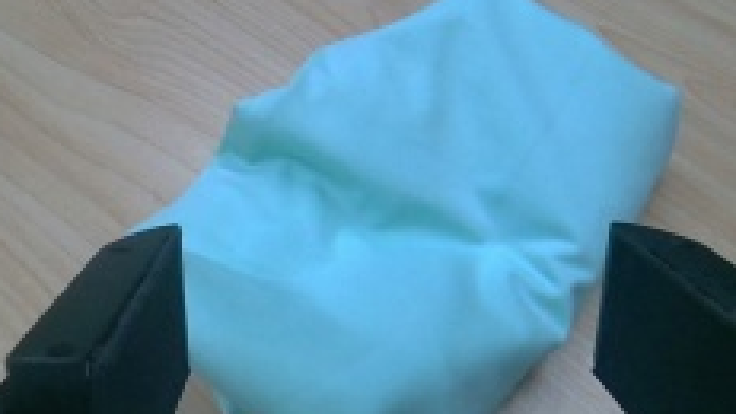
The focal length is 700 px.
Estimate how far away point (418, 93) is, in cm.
18.8
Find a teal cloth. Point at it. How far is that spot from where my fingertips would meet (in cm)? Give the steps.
Where the fingertips would meet: pixel (381, 263), depth ~ 11.2 cm
Teal cloth: pixel (399, 205), depth ~ 18.7 cm
Ahead = object depth - fingertip depth = 18.7 - 11.2 = 7.5 cm
Right of the fingertips ~ 1.1 cm
Down from the fingertips ~ -1.1 cm
Distance = sqrt(ahead**2 + right**2 + down**2) = sqrt(7.5**2 + 1.1**2 + (-1.1)**2) = 7.7 cm
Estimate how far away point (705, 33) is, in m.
0.278
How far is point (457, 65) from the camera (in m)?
0.191
